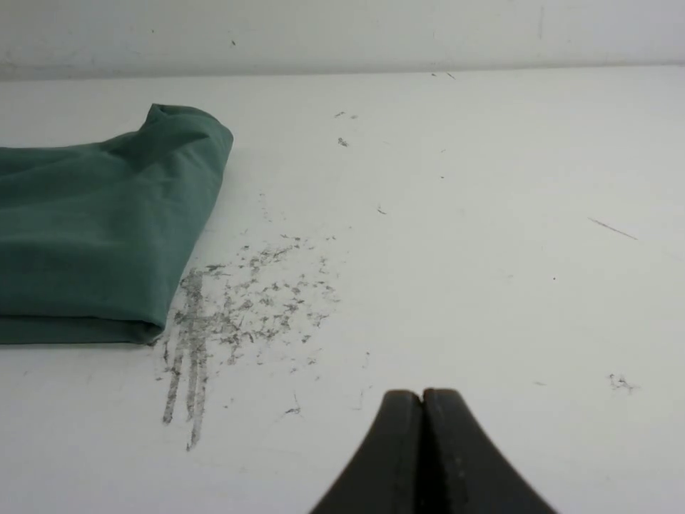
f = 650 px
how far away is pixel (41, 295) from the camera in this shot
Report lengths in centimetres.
Maybe 35.8 cm.
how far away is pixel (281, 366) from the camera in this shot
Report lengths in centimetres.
Maybe 33.6 cm.
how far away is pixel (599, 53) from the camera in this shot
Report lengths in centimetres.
Maybe 71.6 cm.
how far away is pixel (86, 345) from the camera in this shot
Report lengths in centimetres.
Maybe 36.2 cm.
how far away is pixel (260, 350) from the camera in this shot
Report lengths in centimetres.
Maybe 34.8 cm.
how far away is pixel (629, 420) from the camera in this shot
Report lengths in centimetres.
Maybe 29.1 cm.
